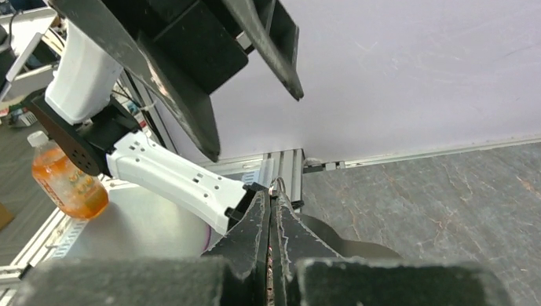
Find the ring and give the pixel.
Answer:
(279, 183)

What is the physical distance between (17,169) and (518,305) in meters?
3.49

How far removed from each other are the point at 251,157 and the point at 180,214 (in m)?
0.20

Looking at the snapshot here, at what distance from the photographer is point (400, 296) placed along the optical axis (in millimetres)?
32

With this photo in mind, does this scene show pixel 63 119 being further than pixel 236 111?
No

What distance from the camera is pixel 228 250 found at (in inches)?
3.29

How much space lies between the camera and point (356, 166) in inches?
26.56

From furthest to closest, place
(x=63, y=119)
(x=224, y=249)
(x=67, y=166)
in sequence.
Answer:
(x=67, y=166)
(x=63, y=119)
(x=224, y=249)

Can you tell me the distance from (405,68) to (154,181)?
487 mm

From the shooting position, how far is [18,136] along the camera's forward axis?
3.54 metres

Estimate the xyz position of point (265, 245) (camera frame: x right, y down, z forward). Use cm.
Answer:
(-0.1, 2.5, 9.0)

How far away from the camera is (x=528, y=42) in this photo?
585mm

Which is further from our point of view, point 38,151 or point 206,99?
point 38,151

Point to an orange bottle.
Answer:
[69,178]

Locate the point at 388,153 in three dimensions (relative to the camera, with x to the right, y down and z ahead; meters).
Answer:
(0.256, 0.001, 0.734)

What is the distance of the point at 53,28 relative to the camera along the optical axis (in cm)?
49.7

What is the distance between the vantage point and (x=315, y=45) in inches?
24.68

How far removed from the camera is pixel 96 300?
0.104 ft

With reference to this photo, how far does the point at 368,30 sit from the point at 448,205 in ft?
1.07
